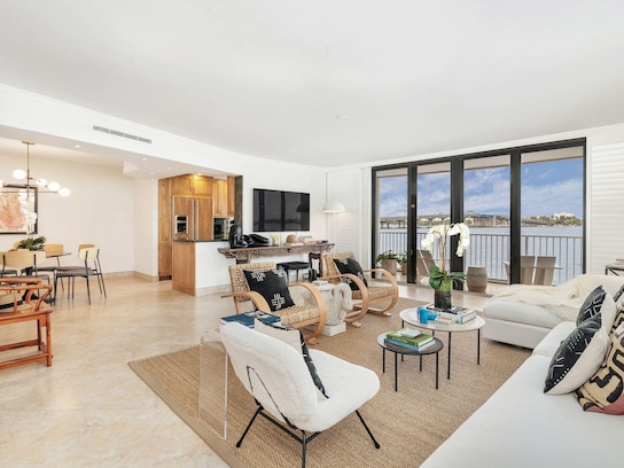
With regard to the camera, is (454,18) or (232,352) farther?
(454,18)

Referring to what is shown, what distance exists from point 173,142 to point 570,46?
4.95 m

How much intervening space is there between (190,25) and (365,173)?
17.8 ft

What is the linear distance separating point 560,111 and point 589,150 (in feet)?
3.95

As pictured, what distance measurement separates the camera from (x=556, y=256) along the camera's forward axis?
5.59m

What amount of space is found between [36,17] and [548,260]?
261 inches

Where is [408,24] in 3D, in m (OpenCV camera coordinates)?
(0.66, -1.43, 2.36)

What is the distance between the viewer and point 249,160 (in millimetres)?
6849

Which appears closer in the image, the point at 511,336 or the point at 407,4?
the point at 407,4

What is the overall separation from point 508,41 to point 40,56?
145 inches

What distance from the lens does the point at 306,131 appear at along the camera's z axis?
506 centimetres

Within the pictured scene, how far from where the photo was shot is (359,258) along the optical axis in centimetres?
754

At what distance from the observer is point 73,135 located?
4.22 meters

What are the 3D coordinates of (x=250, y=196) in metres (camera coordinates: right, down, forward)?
(-1.17, -0.72, 6.86)

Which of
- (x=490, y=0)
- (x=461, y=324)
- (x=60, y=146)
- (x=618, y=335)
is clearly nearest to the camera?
(x=618, y=335)

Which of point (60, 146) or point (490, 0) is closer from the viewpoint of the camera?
point (490, 0)

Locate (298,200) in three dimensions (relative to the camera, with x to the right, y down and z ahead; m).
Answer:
(-0.27, -0.73, 7.67)

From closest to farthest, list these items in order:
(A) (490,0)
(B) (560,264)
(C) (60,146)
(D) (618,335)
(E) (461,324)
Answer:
1. (D) (618,335)
2. (A) (490,0)
3. (E) (461,324)
4. (C) (60,146)
5. (B) (560,264)

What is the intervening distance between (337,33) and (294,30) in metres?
0.31

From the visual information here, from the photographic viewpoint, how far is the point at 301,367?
60.4 inches

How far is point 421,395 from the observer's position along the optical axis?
2.49 meters

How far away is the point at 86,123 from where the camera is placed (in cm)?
431

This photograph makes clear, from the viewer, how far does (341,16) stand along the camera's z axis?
2296 mm
